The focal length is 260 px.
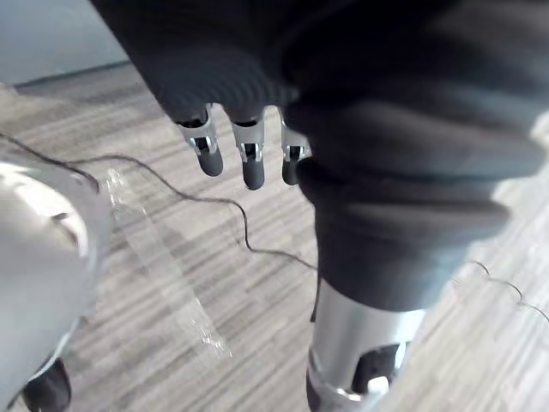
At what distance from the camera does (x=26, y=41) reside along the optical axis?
0.472 m

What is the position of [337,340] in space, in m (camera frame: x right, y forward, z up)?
(0.019, 0.089, -0.043)

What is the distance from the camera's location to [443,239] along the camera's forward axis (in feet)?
0.217

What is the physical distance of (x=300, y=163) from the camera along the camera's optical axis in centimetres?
8.2

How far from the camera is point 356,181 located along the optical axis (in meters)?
0.065

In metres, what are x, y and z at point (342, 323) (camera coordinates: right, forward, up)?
(0.020, 0.084, -0.035)

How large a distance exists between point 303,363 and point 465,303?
2.195ft

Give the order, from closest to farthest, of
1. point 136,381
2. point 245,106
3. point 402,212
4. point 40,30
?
point 402,212 < point 245,106 < point 40,30 < point 136,381

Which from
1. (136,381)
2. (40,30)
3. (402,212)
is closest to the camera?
(402,212)

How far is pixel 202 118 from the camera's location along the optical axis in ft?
0.433

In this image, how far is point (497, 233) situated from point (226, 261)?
0.629m

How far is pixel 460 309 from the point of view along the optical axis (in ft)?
3.120

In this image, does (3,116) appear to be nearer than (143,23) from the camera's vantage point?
No

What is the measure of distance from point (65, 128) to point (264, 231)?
48.0 cm

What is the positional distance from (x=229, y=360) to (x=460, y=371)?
2.843ft

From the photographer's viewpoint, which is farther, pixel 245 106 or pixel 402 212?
pixel 245 106

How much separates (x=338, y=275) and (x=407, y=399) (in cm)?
106.8

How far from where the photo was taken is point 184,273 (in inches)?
24.27

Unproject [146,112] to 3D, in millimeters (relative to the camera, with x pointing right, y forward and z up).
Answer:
(-306, 587, 230)

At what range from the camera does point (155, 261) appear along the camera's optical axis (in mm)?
595

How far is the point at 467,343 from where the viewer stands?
3.159ft
